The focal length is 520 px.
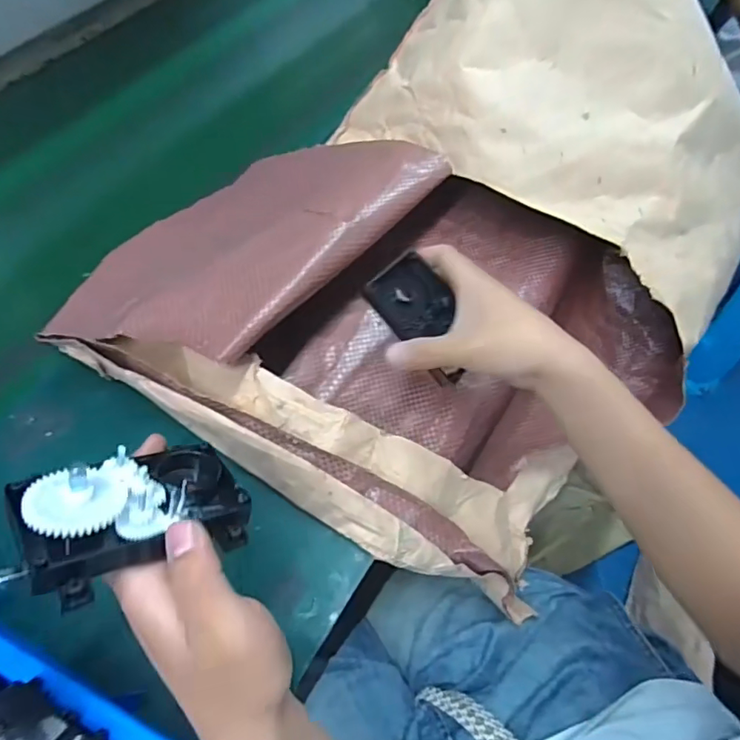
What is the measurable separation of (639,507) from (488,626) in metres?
0.18

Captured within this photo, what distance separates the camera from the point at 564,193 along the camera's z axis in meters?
0.50

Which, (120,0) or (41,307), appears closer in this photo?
(41,307)

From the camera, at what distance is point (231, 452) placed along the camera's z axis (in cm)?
43.4

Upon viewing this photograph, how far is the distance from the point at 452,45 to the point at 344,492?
0.44 m

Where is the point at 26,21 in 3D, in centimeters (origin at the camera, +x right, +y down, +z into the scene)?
(-53.3, -54.3, 83.1)

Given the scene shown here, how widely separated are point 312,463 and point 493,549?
0.18m

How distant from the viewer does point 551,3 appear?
1.569ft

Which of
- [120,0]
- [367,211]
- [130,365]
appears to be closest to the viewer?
[130,365]

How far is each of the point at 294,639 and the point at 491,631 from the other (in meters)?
0.18

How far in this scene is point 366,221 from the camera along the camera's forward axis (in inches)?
18.19

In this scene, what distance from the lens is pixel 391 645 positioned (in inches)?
19.70

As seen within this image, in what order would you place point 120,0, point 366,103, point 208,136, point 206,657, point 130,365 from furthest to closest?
point 120,0, point 208,136, point 366,103, point 130,365, point 206,657

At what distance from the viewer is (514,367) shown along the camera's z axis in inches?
14.57

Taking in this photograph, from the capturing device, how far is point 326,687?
1.474 feet

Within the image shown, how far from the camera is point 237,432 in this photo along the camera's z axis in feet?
1.37

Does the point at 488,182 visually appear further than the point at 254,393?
Yes

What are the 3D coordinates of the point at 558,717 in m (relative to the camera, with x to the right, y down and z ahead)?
(0.154, 0.284, 0.425)

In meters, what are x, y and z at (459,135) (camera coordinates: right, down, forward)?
(0.089, -0.232, 0.508)

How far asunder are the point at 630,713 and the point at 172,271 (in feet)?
1.78

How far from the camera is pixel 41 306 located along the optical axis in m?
0.59

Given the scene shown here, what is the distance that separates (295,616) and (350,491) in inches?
3.95

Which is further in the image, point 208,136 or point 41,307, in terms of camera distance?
point 208,136
